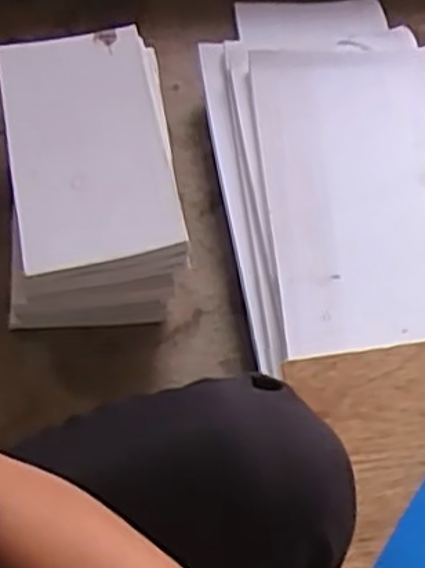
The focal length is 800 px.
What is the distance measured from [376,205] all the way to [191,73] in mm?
322

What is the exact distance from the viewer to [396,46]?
0.90 meters

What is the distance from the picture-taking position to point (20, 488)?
33.8cm

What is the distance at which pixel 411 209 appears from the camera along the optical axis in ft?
2.58

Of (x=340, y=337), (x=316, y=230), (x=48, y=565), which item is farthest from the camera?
(x=316, y=230)

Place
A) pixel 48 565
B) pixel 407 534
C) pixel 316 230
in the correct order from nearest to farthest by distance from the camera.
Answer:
pixel 48 565, pixel 407 534, pixel 316 230

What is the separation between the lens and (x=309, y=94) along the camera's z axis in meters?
0.88

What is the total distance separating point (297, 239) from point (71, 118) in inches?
10.57

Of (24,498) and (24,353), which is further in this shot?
(24,353)

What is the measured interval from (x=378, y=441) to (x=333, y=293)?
0.15 meters

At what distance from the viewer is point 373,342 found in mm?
709

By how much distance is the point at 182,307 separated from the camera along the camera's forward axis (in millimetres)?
829

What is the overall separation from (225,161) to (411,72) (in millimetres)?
231

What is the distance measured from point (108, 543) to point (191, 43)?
2.546ft

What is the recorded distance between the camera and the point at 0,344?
0.82 metres

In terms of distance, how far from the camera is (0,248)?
85.8 centimetres

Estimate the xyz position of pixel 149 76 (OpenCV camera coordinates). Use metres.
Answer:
(-0.068, -0.225, 0.859)

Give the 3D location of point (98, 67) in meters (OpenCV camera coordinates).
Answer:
(-0.122, -0.233, 0.853)

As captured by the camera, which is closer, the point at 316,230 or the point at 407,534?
the point at 407,534

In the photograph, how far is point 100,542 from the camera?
0.32 metres

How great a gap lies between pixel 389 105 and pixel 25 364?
0.47 m

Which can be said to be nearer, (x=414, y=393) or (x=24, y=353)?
(x=414, y=393)

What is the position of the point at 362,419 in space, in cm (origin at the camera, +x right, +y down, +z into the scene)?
(12.7, 11.4, 67.7)
